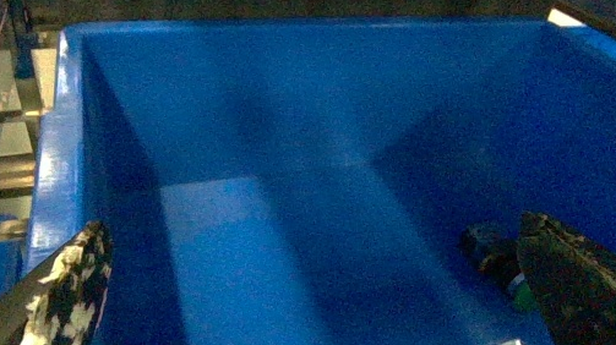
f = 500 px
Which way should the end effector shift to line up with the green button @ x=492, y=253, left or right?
right

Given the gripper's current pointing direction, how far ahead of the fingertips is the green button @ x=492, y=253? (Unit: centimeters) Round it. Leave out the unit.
22

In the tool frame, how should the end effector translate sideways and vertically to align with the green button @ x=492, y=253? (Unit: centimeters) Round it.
18 to the right; 23 down

